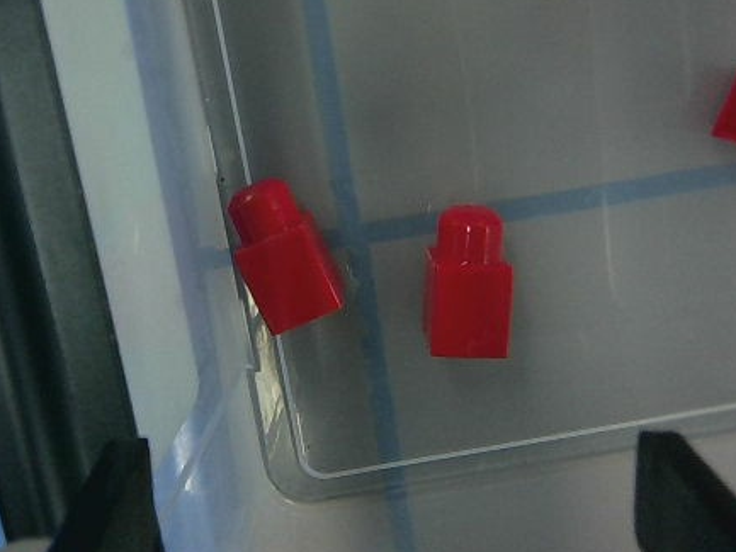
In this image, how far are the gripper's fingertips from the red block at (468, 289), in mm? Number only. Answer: 151
